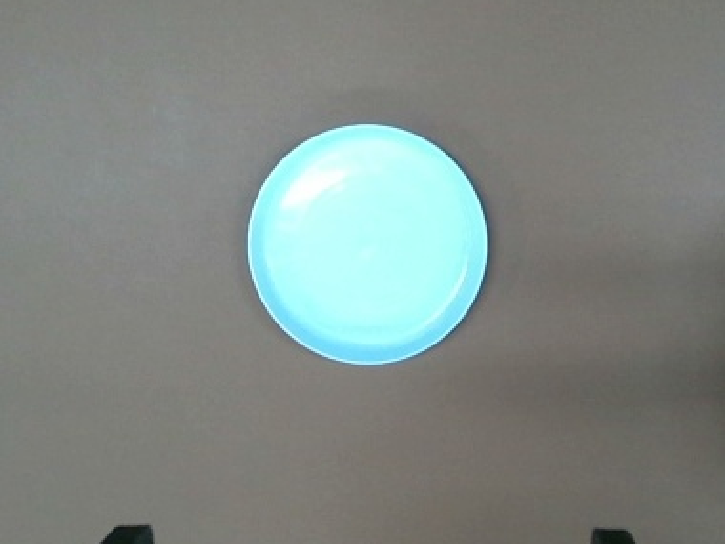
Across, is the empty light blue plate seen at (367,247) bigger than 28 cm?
No.
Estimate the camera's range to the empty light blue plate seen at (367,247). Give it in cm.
58.4
